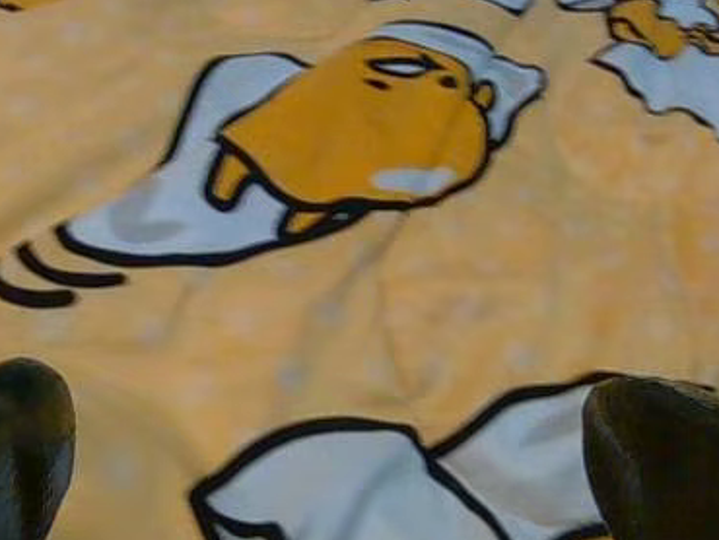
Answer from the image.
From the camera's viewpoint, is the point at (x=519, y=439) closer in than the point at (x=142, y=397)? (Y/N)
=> N
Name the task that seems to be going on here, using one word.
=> Unclear
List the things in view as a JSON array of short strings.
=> ["yellow-orange fabric printed with cartoon characters", "dark gripper finger on the left", "dark gripper finger on the right"]
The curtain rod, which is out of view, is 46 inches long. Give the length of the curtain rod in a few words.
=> 46 inches
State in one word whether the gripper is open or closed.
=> Open
